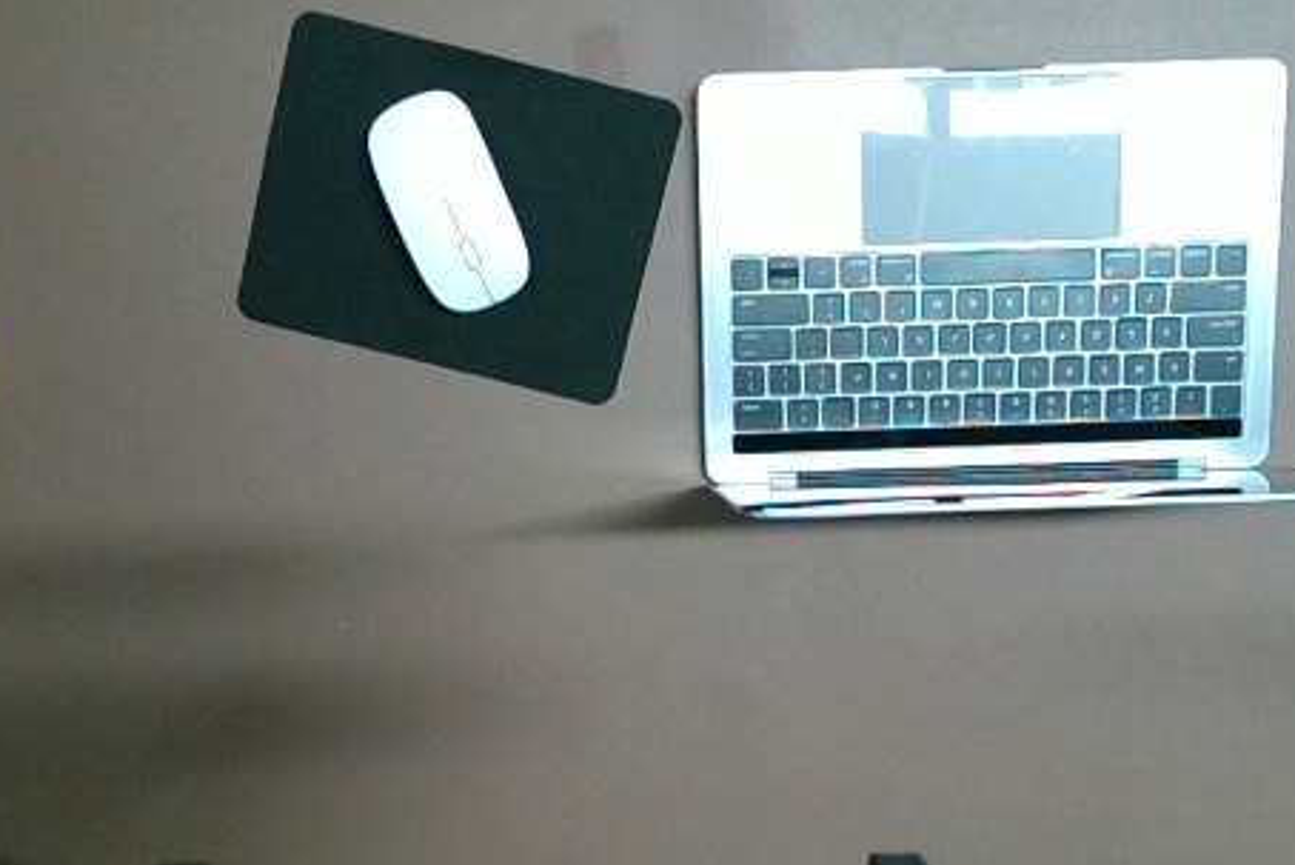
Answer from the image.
In reality, the laptop at <991, 284> is 30 cm wide.
